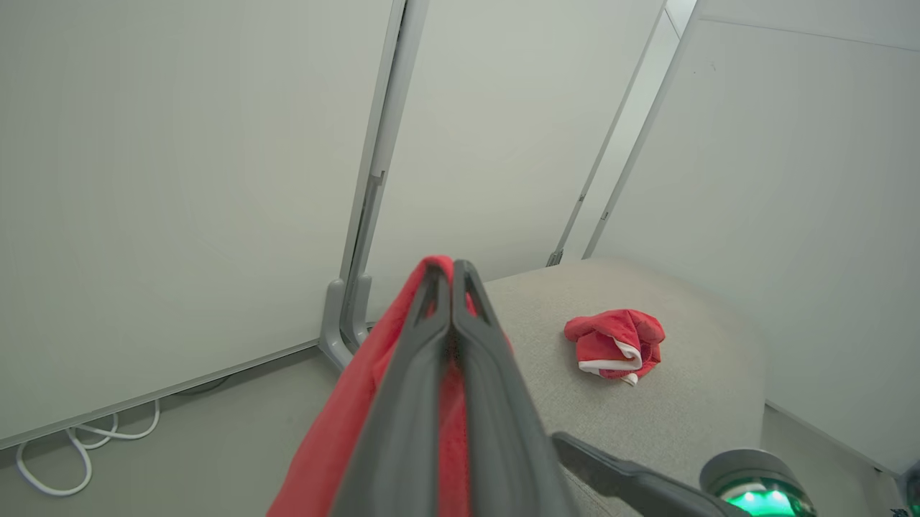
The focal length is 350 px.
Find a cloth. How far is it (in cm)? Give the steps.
Pixel: (618, 336)
Edge pixels: (603, 376), (621, 310)
Size in the image = sqrt((621 - 603)^2 + (376 - 310)^2) = 68 px
Real size: about 9.9 cm
Distance = focal length * real size / size in the image = 350 * 9.9 / 68 = 51.0 cm
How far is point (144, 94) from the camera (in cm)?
43.2
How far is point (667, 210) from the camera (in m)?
1.327
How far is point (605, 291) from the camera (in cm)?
86.9
